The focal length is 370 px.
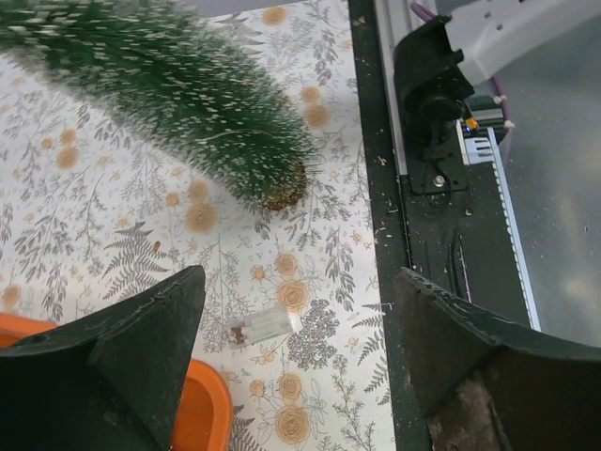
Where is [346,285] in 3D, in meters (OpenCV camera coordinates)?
(0.055, 0.070, 0.456)

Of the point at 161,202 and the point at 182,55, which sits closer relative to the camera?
the point at 182,55

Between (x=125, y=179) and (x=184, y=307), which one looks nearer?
(x=184, y=307)

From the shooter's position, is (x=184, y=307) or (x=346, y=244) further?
(x=346, y=244)

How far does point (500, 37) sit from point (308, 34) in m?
0.337

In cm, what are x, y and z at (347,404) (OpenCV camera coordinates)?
(5.2, 20.0, 41.4)

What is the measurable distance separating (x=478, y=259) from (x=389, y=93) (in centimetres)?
26.5

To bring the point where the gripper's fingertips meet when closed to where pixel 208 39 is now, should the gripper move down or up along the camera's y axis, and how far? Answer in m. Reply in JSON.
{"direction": "up", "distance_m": 0.143}

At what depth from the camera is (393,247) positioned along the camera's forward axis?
0.468 metres

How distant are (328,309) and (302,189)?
162 millimetres

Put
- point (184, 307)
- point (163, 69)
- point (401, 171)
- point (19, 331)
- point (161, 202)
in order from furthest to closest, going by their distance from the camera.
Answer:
1. point (161, 202)
2. point (401, 171)
3. point (19, 331)
4. point (163, 69)
5. point (184, 307)

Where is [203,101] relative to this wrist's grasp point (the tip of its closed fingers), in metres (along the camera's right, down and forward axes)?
(-0.064, -0.105, 0.097)

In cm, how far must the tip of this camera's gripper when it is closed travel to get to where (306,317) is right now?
31.5

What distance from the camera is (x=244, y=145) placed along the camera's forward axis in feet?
1.023

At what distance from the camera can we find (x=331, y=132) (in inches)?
20.64

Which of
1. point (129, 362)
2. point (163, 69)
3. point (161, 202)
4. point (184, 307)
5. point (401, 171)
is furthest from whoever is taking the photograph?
point (161, 202)

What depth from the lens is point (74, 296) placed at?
509 millimetres

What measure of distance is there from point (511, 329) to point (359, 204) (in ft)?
1.325

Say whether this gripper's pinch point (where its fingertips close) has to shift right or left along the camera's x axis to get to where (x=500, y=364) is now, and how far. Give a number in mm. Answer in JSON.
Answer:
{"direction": "right", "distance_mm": 40}

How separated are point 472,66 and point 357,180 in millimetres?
195

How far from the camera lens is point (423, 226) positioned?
0.461 metres

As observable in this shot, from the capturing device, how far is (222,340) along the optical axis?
458 millimetres

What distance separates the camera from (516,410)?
2.55 inches

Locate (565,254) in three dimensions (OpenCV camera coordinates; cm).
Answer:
(31.0, 3.0, 42.5)

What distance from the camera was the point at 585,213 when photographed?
1.429ft

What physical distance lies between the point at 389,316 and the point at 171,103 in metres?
0.335

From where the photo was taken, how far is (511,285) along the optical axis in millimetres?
423
